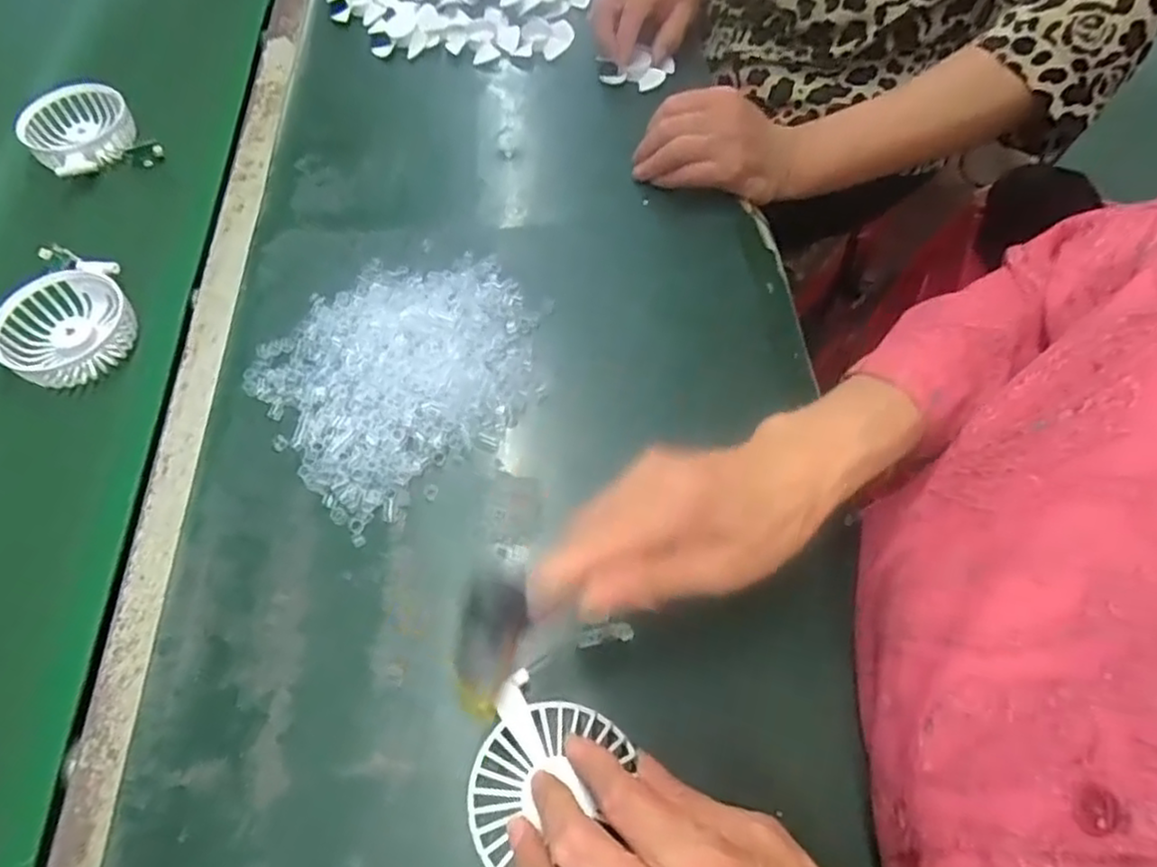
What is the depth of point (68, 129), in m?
0.57
